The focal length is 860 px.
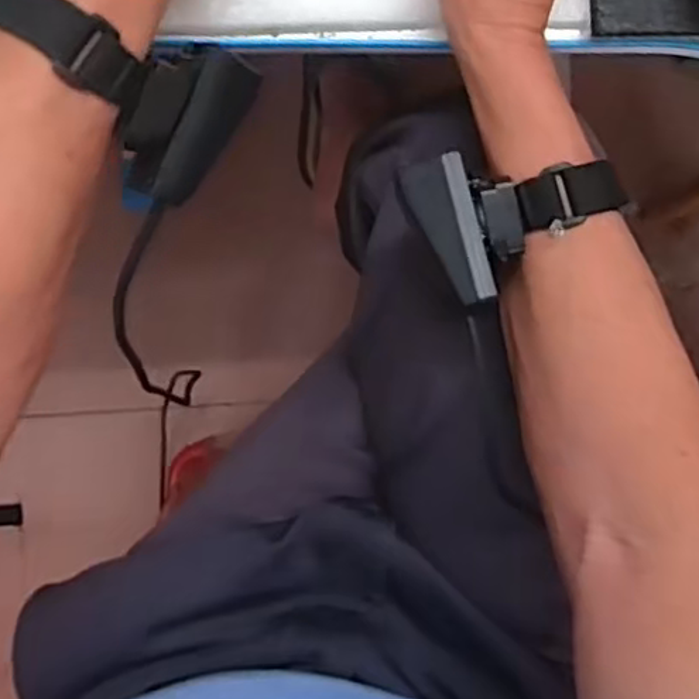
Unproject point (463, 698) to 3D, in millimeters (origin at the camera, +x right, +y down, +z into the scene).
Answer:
(64, 190, 470)

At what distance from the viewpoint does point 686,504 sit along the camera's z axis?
0.335 meters

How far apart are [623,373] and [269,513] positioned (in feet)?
0.761

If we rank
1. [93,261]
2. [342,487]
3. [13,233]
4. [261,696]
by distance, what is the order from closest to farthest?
[13,233]
[261,696]
[342,487]
[93,261]

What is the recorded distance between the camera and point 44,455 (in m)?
1.099

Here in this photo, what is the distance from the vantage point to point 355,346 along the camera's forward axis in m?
0.501

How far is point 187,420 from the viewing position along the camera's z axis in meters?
1.070

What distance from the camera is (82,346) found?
1.087m

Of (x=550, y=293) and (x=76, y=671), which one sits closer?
(x=550, y=293)

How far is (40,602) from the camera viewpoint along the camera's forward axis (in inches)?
19.50

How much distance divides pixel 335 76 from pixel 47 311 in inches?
23.97

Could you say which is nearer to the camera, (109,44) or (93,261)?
(109,44)

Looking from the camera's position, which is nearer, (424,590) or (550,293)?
(550,293)

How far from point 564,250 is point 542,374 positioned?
5.6 centimetres

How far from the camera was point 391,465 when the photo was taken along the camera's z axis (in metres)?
0.485

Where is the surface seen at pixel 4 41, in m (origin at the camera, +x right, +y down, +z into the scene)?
(-0.128, -0.117, 0.341)

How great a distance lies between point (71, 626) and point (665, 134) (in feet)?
2.989

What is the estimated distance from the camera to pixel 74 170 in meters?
0.349

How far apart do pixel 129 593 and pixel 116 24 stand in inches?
11.68

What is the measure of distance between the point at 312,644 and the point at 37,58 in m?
0.309

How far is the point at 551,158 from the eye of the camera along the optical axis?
0.362 meters

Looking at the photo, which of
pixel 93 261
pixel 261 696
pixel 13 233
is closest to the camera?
pixel 13 233

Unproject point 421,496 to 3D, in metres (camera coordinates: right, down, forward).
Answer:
(0.041, 0.080, 0.470)
